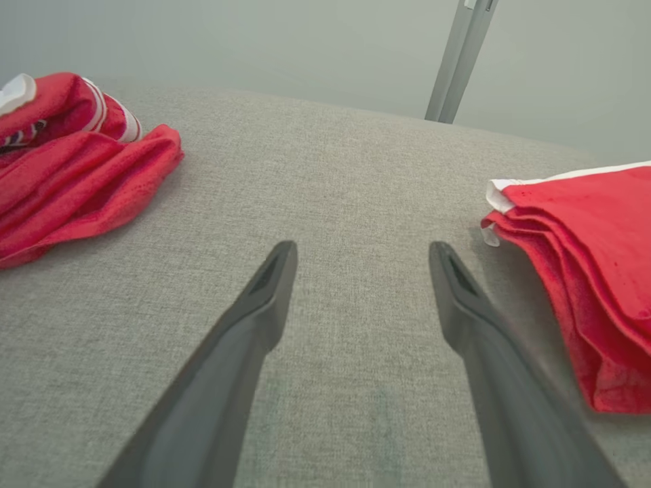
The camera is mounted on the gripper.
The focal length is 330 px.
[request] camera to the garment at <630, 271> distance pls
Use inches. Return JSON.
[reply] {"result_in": 5.6}
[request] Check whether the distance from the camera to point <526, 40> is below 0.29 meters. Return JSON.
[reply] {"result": false}
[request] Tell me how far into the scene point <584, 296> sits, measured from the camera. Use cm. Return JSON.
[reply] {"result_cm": 14.6}
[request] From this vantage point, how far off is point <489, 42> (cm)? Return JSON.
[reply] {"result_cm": 58.8}
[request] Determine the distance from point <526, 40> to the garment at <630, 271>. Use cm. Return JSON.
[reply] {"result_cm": 63.7}
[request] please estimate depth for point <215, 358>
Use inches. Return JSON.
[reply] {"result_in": 2.7}
